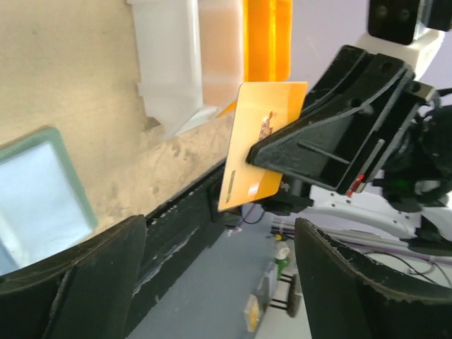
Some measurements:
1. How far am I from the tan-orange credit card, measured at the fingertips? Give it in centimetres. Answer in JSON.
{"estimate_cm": 7.9}
